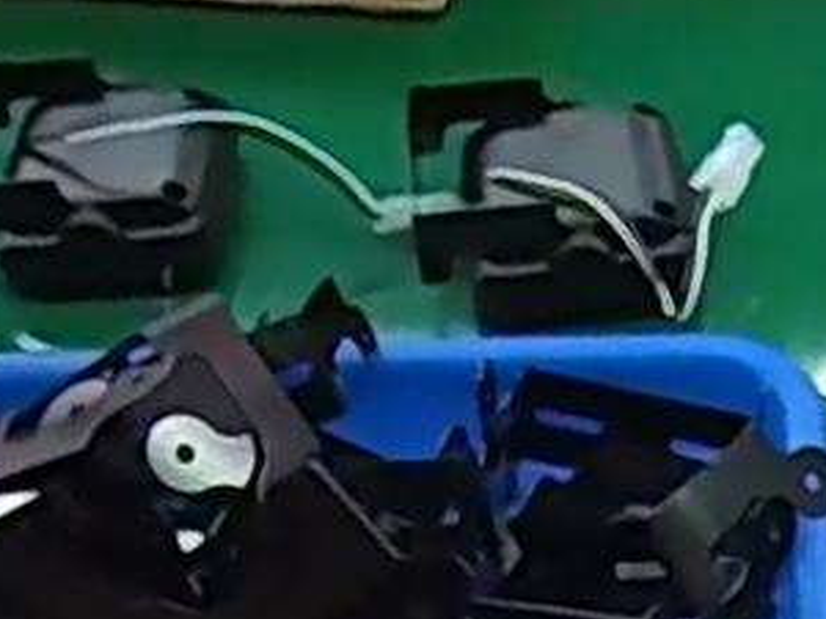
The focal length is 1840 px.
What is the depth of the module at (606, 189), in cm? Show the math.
Endpoints: (410, 156), (762, 156)
Real size ≈ 10.1 cm
Size in the image = 762 - 410 = 352 px
Distance = focal length * real size / size in the image = 1840 * 10.1 / 352 = 52.8 cm
